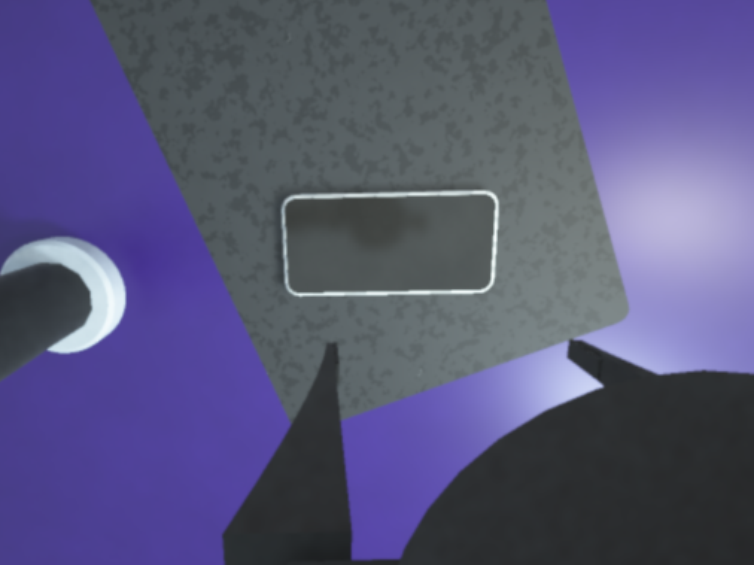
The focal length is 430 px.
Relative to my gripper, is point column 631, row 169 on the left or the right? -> Right
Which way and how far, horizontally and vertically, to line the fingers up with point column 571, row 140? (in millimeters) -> 133 millimeters right and 88 millimeters up
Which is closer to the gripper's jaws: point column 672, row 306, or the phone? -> The phone
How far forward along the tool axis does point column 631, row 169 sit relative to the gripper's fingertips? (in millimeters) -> 164 millimeters
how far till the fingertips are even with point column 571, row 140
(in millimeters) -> 166 millimeters
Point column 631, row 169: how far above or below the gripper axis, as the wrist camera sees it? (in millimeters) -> 68 millimeters up
